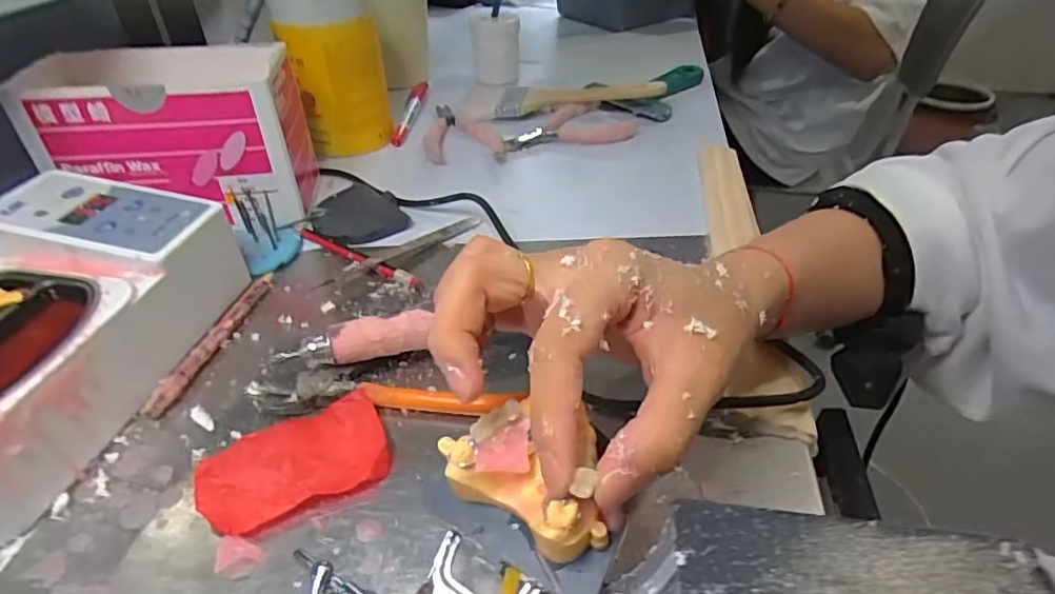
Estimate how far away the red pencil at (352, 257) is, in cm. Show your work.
Edges: (299, 232), (420, 285)
Physical size across the line of sight ≈ 8.8 cm
Apparent size = sqrt((420 - 299)^2 + (285 - 232)^2) = 132 px
Focal length ≈ 590 px
Distance = focal length * physical size / apparent size = 590 * 8.8 / 132 = 39.3 cm
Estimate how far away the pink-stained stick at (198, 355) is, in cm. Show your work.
Edges: (272, 273), (145, 418)
Physical size across the line of sight ≈ 10.8 cm
Apparent size = sqrt((272 - 145)^2 + (418 - 273)^2) = 193 px
Distance = focal length * physical size / apparent size = 590 * 10.8 / 193 = 33.0 cm
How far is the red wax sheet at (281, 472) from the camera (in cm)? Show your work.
Edges: (195, 507), (385, 427)
Physical size across the line of sight ≈ 9.3 cm
Apparent size = sqrt((385 - 195)^2 + (507 - 427)^2) = 206 px
Distance = focal length * physical size / apparent size = 590 * 9.3 / 206 = 26.6 cm
